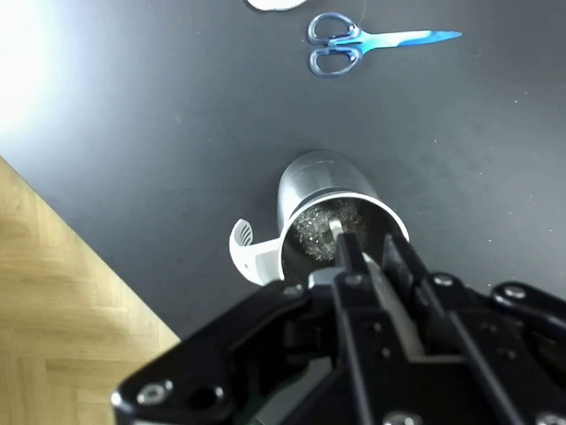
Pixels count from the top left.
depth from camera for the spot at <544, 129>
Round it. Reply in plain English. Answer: Roughly 48 cm from the viewpoint.
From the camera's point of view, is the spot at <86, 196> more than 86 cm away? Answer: No
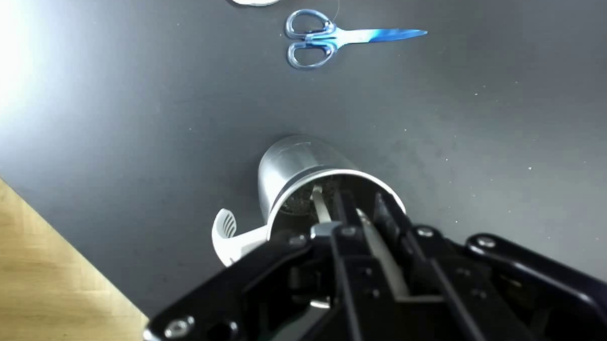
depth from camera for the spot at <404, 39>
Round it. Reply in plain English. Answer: Roughly 43 cm from the viewpoint.
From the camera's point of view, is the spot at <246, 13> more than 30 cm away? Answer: Yes
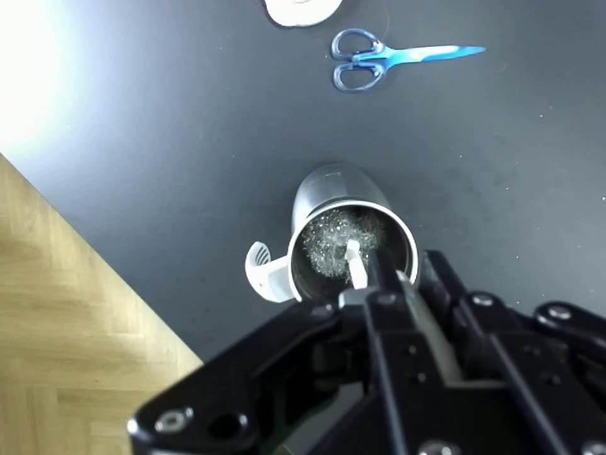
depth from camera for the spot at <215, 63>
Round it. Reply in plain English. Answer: Roughly 50 cm from the viewpoint.
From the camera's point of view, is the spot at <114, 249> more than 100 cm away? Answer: No
